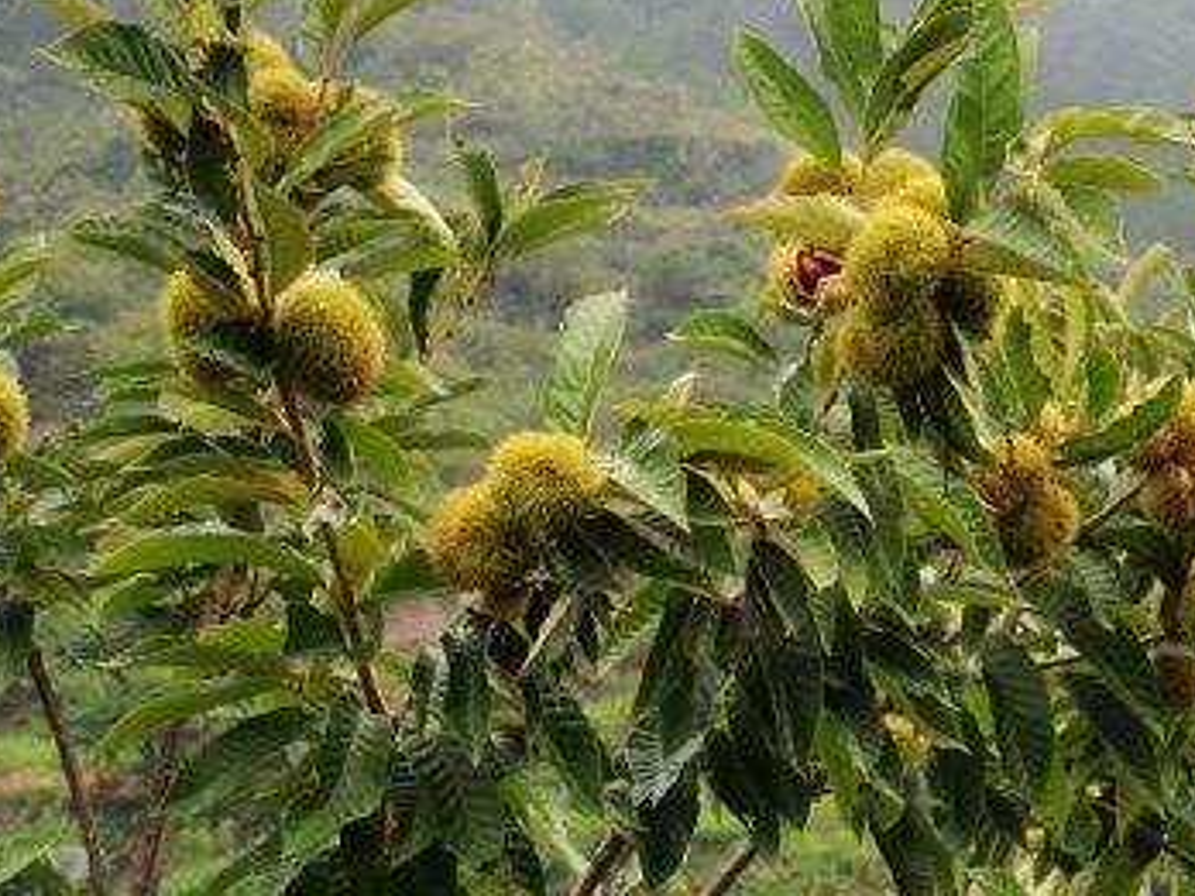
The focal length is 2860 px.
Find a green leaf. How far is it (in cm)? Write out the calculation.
Position in the image: (983, 108)
Opposite edges: (963, 221), (1000, 5)
Size in the image = sqrt((1000 - 963)^2 + (221 - 5)^2) = 219 px
Real size ≈ 11.8 cm
Depth = focal length * real size / size in the image = 2860 * 11.8 / 219 = 154.1 cm
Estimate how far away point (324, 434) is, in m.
1.698
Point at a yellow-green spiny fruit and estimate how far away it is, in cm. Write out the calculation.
Position in the image: (327, 338)
Opposite edges: (303, 276), (355, 399)
Size in the image = sqrt((355 - 303)^2 + (399 - 276)^2) = 134 px
Real size ≈ 7.6 cm
Depth = focal length * real size / size in the image = 2860 * 7.6 / 134 = 162.2 cm
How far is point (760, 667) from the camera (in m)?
1.597
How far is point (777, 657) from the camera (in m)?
1.589
